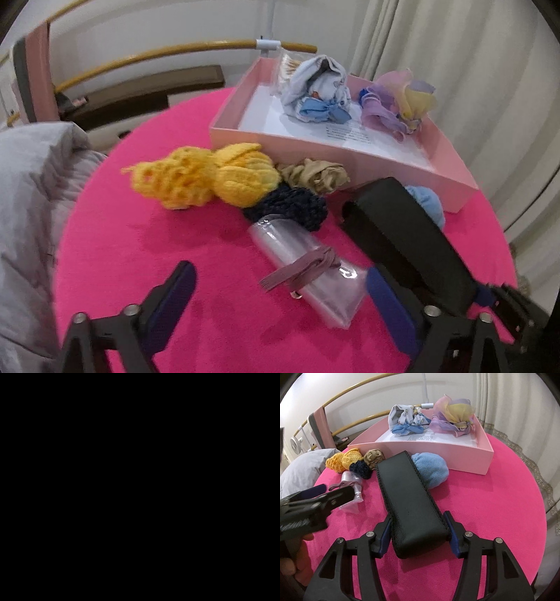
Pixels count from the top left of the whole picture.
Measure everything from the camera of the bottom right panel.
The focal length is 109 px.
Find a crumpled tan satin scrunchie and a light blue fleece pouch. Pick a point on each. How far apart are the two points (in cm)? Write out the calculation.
Crumpled tan satin scrunchie: at (373, 457), depth ≈ 16.3 cm
Light blue fleece pouch: at (430, 471), depth ≈ 12.8 cm
Offset across the image ≈ 9.3 cm
Depth offset = 16.3 − 12.8 = 3.5 cm
Total distance = √(offset across the image² + depth offset²) = √(9.3² + 3.5²) = 9.9 cm
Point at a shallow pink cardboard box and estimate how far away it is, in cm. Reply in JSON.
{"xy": [488, 457], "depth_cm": 12.5}
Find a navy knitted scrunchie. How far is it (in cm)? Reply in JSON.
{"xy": [360, 469], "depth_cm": 16.0}
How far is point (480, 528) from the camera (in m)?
0.106
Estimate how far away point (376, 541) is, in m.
0.070
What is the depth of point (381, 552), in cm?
6.2
